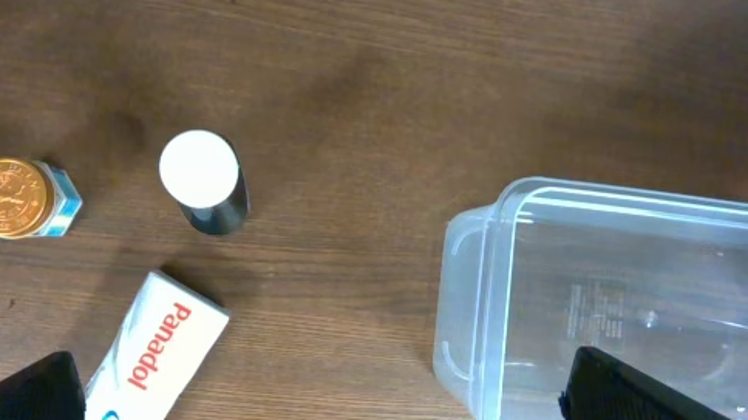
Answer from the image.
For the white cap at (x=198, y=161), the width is 1.2 inches.
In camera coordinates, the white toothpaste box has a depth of 10.6 inches.
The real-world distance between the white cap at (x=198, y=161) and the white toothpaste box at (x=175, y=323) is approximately 4.4 inches.
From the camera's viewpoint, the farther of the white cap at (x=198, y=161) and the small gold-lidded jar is the small gold-lidded jar.
